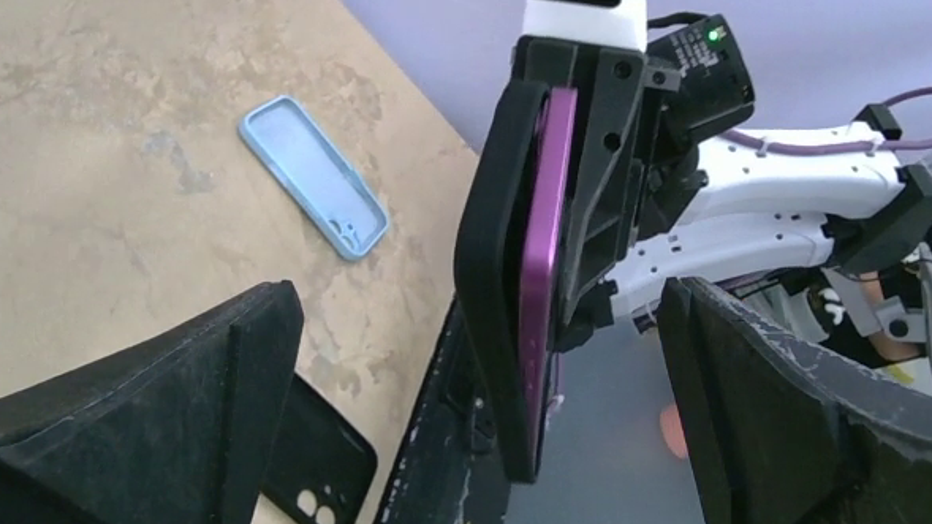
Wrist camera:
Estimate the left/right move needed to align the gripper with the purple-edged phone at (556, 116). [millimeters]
right by 18 millimeters
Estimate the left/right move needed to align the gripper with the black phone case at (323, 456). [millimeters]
left by 125 millimeters
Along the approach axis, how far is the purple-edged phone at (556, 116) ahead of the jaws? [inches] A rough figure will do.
roughly 2 inches
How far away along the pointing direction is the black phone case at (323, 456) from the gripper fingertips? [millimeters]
roughly 89 millimeters
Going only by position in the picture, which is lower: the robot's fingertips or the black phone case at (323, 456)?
the black phone case at (323, 456)
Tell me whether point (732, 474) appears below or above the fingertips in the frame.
below
